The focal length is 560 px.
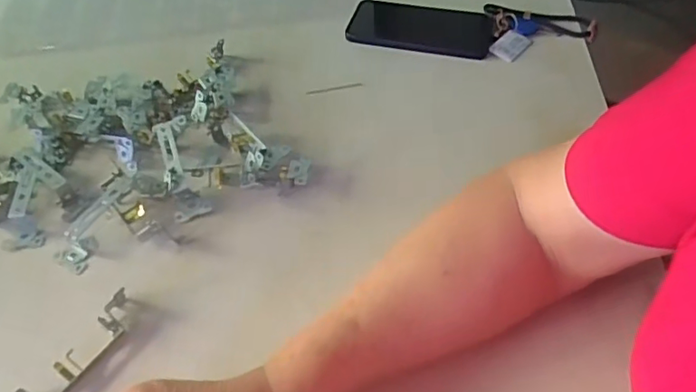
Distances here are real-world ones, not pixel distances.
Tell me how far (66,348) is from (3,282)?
0.092 meters

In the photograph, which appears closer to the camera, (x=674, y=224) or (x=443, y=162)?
(x=674, y=224)

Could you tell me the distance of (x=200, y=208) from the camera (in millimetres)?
499

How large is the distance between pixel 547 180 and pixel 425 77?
258 mm

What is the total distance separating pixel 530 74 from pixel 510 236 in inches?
11.51

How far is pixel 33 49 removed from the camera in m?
0.661

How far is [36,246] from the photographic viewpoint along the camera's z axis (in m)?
0.489

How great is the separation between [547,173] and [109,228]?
36.4cm

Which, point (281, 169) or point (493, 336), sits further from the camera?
point (281, 169)

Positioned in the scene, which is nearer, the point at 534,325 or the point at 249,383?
the point at 249,383

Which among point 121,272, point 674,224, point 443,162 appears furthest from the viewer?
point 443,162

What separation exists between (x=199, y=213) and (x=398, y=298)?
8.48 inches

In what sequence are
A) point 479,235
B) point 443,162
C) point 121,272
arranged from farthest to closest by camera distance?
1. point 443,162
2. point 121,272
3. point 479,235

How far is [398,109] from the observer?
57.8 cm

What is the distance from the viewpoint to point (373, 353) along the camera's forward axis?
0.359m

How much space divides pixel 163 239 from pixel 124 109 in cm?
15.8

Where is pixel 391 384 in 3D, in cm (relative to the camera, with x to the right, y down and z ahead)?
(2.9, 12.2, 37.8)

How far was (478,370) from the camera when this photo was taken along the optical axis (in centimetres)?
39.0

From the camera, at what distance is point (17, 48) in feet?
2.178

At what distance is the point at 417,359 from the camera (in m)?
0.381

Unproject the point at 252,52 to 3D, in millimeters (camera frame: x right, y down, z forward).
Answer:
(-111, -168, 641)

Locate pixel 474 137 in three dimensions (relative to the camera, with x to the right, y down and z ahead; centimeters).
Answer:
(13.1, -6.1, 56.8)

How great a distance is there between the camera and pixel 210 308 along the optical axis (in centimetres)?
44.6
